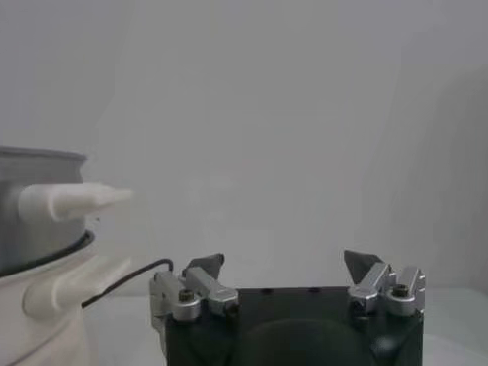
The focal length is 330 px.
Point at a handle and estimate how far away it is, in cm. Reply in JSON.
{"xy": [51, 202], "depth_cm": 19.5}
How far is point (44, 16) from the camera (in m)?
0.492
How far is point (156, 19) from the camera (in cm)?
50.0
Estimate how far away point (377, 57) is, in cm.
52.3
